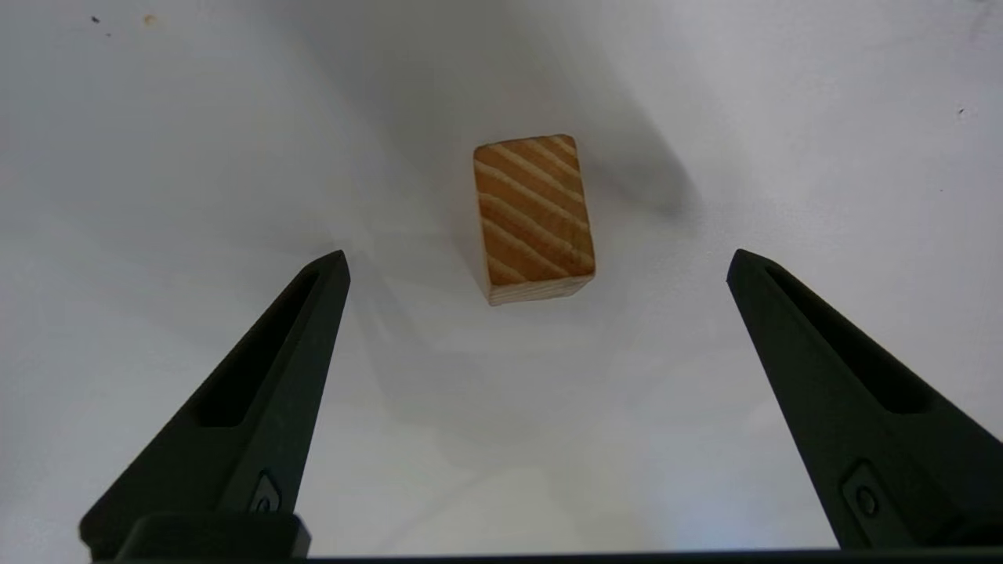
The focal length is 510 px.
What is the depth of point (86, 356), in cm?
14.0
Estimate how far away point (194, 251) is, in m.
0.127
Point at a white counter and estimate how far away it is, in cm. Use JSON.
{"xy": [157, 157], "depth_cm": 11.3}
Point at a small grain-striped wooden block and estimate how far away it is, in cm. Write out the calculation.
Pixel: (532, 215)
Opposite edges: (480, 225), (588, 212)
Apparent size = √((588 - 480)² + (225 - 212)²) = 109 px
True size ≈ 2.5 cm
Depth = focal length × true size / apparent size = 510 × 2.5 / 109 = 11.7 cm
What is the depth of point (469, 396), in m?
0.171
